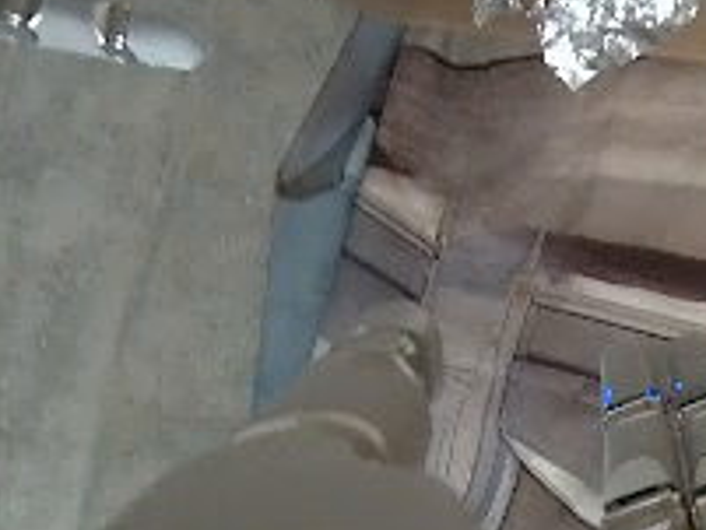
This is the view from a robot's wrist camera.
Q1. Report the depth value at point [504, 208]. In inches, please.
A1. Roughly 33.7 in from the viewpoint.

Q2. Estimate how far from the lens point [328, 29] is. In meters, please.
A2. I'd say 1.065 m.

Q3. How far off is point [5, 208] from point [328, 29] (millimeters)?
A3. Close to 392 mm.

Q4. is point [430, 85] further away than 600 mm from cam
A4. yep

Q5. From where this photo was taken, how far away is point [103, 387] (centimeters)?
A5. 100.9 cm or so.

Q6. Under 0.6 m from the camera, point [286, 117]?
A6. nope

